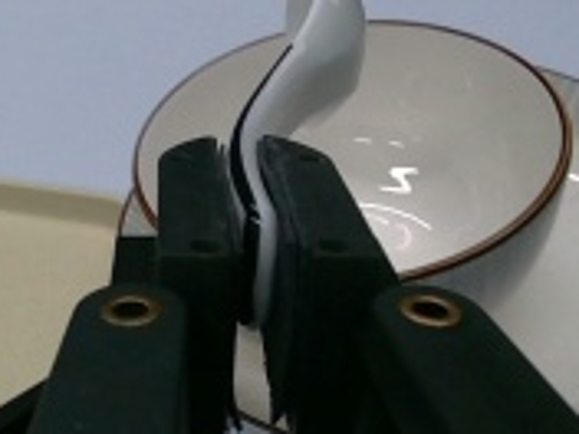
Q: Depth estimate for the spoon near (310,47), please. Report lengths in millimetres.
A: 135 millimetres
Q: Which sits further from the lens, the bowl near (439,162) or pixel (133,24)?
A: pixel (133,24)
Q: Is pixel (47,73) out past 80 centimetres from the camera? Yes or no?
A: no
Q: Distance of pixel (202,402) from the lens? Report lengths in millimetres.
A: 82 millimetres
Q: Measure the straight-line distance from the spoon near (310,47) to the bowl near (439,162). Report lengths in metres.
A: 0.114 metres
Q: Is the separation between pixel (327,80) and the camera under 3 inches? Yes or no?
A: no
